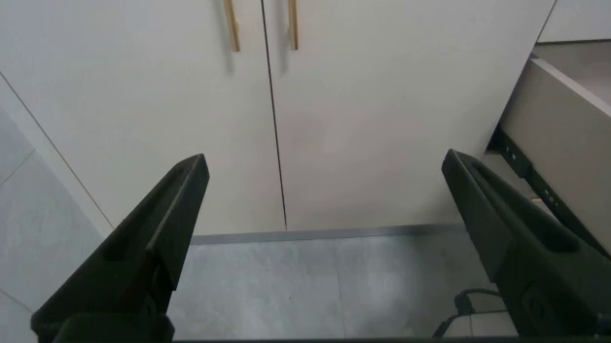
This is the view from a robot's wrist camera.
Operator: From where this photo was taken, how far away is pixel (x=91, y=193)?
A) 134.4cm
B) 63.2cm
Robot: B
Operator: What's the depth of pixel (x=543, y=35) in this frame?
A) 46.6cm
B) 125.8cm
C) 76.6cm
D) 206.6cm
Robot: A
Operator: Is it more than 200cm from the camera to pixel (x=348, y=293)?
A) No
B) Yes
Robot: A
Operator: Pixel (x=473, y=263) or pixel (x=572, y=47), farther from camera?
A) pixel (x=572, y=47)
B) pixel (x=473, y=263)
Robot: B
